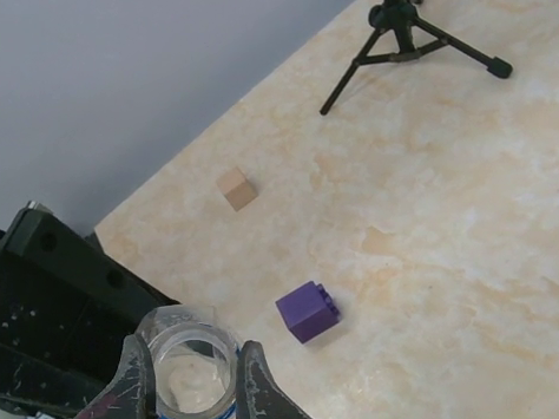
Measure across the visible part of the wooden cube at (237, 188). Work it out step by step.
Physical size ≈ 4.2 cm
Edge pixels: (225, 173), (248, 203)
Apparent size = √((248 − 225)² + (203 − 173)²) = 38 px
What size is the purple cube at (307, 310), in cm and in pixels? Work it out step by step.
Physical size ≈ 4.2 cm
Edge pixels: (287, 324), (330, 297)
Apparent size = √((330 − 287)² + (324 − 297)²) = 51 px
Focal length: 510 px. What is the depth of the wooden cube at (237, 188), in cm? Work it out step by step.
Depth = focal length × physical size ÷ apparent size = 510 × 4.2 ÷ 38 = 56.4 cm
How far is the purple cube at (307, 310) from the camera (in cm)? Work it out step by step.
Depth = focal length × physical size ÷ apparent size = 510 × 4.2 ÷ 51 = 42.0 cm
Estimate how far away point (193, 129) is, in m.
0.75
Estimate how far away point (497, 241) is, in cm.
40.7
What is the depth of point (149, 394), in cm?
10.0
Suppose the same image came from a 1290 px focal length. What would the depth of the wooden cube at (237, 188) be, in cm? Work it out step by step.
Depth = focal length × physical size ÷ apparent size = 1290 × 4.2 ÷ 38 = 142.6 cm
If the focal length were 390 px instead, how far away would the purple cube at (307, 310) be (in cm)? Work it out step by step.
Depth = focal length × physical size ÷ apparent size = 390 × 4.2 ÷ 51 = 32.1 cm
